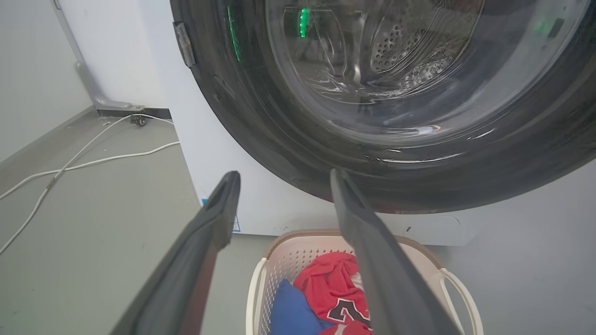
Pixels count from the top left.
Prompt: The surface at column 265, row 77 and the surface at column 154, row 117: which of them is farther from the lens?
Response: surface at column 154, row 117

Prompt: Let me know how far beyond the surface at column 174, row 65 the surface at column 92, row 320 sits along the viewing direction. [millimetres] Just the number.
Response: 120

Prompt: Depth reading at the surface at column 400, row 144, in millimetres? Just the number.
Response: 336

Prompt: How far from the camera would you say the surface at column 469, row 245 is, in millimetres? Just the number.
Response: 563

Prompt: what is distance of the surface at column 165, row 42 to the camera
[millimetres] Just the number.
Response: 278

